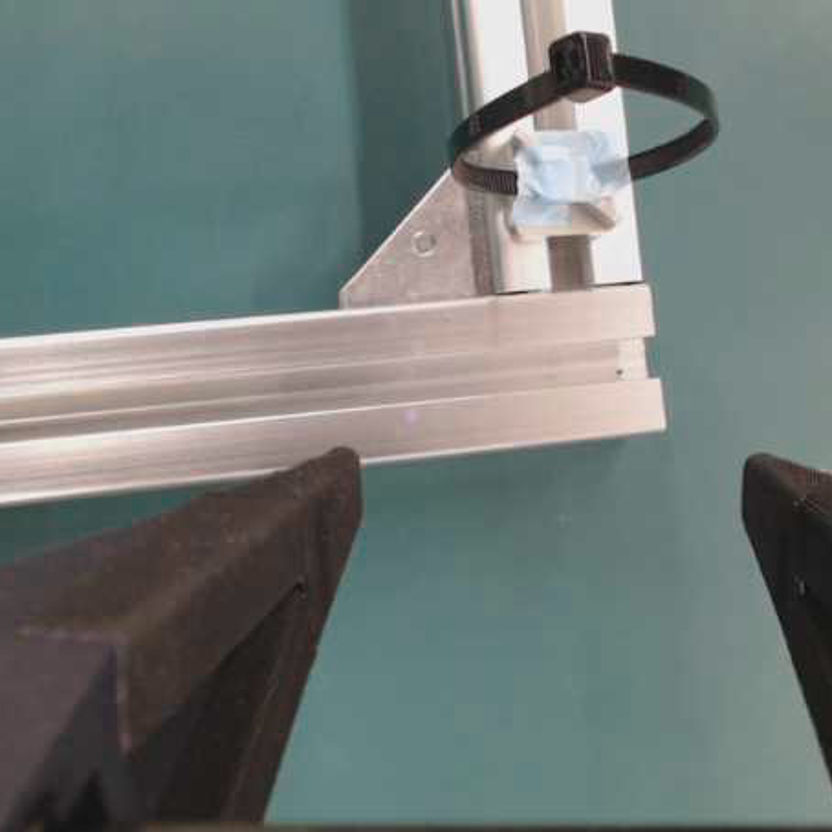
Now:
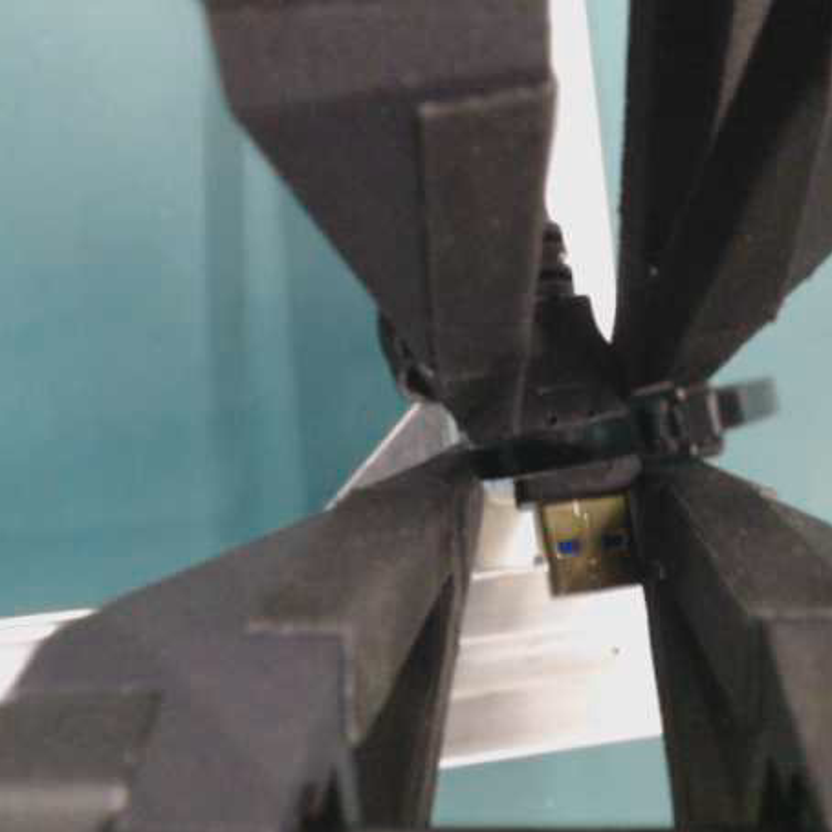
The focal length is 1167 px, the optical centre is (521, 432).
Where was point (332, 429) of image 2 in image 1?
[376, 201]
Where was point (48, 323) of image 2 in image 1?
[141, 107]
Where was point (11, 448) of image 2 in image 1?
[111, 209]
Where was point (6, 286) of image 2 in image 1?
[106, 76]
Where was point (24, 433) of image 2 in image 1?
[122, 197]
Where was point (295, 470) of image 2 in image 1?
[346, 234]
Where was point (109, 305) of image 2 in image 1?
[191, 93]
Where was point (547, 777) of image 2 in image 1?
[555, 496]
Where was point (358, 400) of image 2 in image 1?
[397, 177]
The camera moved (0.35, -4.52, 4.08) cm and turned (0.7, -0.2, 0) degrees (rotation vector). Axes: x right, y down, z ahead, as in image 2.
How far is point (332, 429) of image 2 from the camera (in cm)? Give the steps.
Same point in image 1: (376, 201)
Lens distortion: small
Without the rotation = (376, 201) rotated by (-0.7, 0.2, 0) degrees = (380, 216)
Parallax in y = 216 - 429 = -213 px
Pixels from centre = 216 - 432 = -216 px
Depth = (focal length * move down - pixels from centre * move ahead) / parallax = (1167 * (-4.52) - (-216) * 4.08) / (-213) = (-5274.84 - (-881.28)) / (-213) = -4393.56 / (-213) = 20.6 cm
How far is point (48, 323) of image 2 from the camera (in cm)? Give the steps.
Same point in image 1: (141, 107)
Lens distortion: small
Without the rotation = (141, 107) rotated by (-0.7, 0.2, 0) degrees = (147, 123)
Parallax in y = 123 - 323 = -200 px
Pixels from centre = 123 - 432 = -309 px
Depth = (focal length * move down - pixels from centre * move ahead) / parallax = (1167 * (-4.52) - (-309) * 4.08) / (-200) = (-5274.84 - (-1260.72)) / (-200) = -4014.12 / (-200) = 20.1 cm
